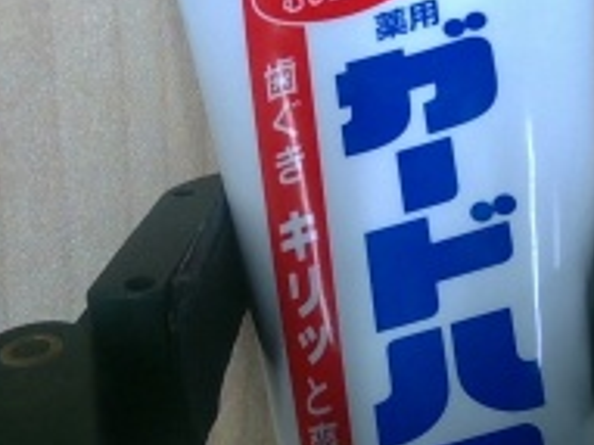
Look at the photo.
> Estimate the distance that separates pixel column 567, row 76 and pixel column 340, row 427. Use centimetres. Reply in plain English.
~4.7cm
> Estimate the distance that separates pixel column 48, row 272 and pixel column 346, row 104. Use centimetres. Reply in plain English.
~6.0cm
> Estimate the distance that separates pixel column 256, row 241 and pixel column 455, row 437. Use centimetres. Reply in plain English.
~3.1cm
